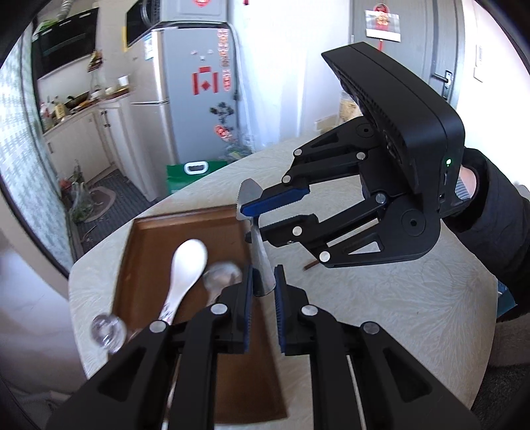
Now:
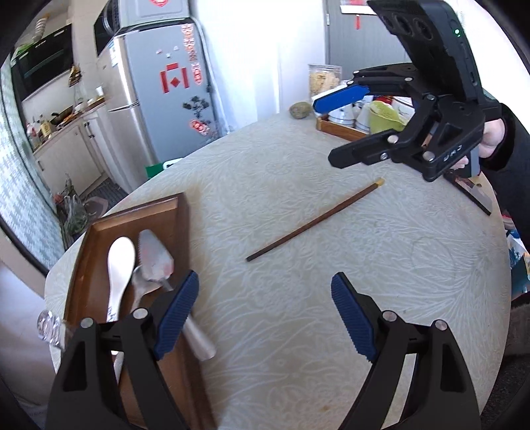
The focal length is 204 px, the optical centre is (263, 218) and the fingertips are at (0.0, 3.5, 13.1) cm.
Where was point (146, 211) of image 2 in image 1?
[199, 217]
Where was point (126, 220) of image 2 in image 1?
[176, 222]
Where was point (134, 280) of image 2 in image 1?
[207, 284]
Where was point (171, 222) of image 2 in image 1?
[232, 230]
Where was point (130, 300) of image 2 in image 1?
[199, 301]
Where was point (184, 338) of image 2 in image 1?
[263, 333]
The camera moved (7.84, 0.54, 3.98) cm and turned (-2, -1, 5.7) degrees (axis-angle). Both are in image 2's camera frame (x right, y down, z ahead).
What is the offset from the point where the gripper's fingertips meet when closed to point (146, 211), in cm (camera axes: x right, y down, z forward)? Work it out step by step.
Same point in image 1: (199, 217)
Lens distortion: too large to triangulate
Depth ≈ 25.6 cm
Right of the camera ≈ -16.6 cm
Down from the camera ≈ -1.0 cm
Offset = (right, down, depth) − fingertips = (-16.6, -1.0, 25.6) − (0.0, 3.5, 13.1) = (-16.6, -4.5, 12.5) cm
Between the fingers? no
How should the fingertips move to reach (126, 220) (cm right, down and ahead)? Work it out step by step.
Same point in image 1: (176, 222)
Lens distortion: too large to triangulate
Depth ≈ 25.3 cm
Right of the camera ≈ -20.3 cm
Down from the camera ≈ 0.2 cm
Offset = (right, down, depth) − fingertips = (-20.3, 0.2, 25.3) − (0.0, 3.5, 13.1) = (-20.3, -3.3, 12.2) cm
Between the fingers? no
